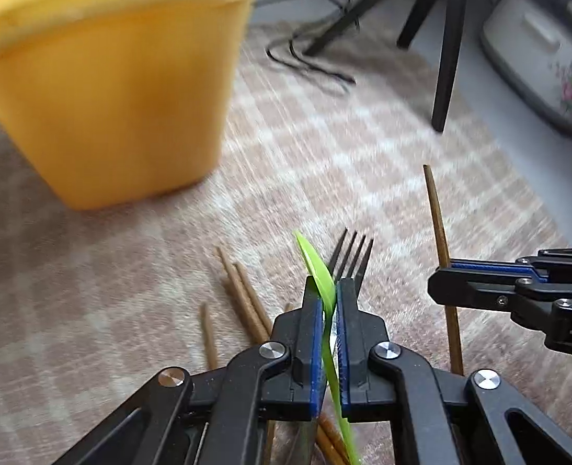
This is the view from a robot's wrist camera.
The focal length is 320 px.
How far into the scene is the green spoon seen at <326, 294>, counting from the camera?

approx. 11.4 cm

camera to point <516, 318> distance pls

approx. 10.9 cm

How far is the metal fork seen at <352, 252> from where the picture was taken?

approx. 20.1 cm

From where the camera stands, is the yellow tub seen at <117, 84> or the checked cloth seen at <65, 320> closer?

the yellow tub

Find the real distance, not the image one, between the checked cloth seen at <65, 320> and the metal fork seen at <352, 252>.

approx. 18.2 cm

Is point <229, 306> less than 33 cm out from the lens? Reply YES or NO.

YES

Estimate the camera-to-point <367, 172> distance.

approx. 23.2 cm

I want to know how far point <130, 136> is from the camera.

approx. 13.2 cm

